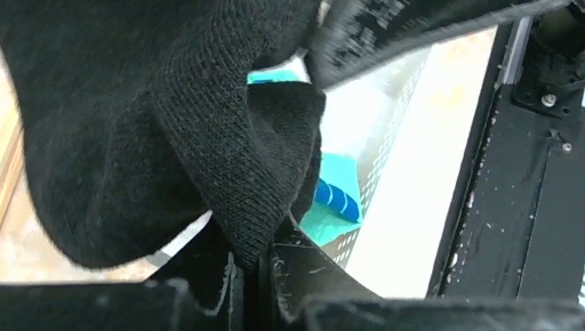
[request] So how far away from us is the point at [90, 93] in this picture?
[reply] ~0.105 m
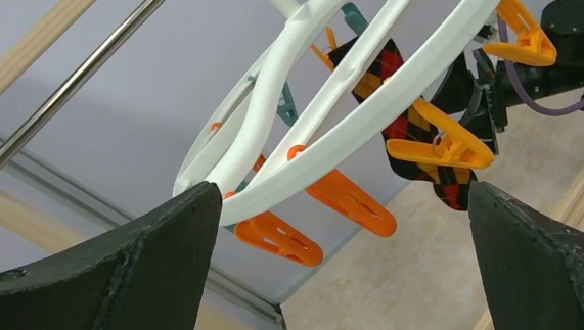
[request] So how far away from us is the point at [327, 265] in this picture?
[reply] ~0.878 m
